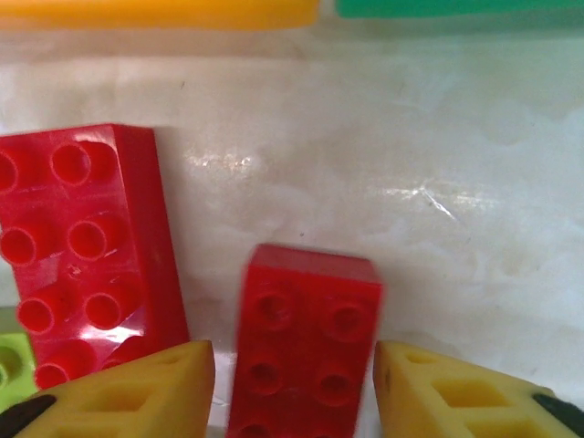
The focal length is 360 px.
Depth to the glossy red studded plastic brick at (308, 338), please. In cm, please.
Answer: It's about 8.0 centimetres away.
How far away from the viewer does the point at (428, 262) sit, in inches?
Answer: The depth is 3.8 inches.
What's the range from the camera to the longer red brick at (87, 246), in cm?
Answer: The depth is 8.1 centimetres.
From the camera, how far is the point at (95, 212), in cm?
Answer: Around 8.0 centimetres.
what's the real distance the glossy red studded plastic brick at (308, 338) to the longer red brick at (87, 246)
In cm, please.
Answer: That's roughly 5.4 centimetres.
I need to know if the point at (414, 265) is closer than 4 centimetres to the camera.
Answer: No
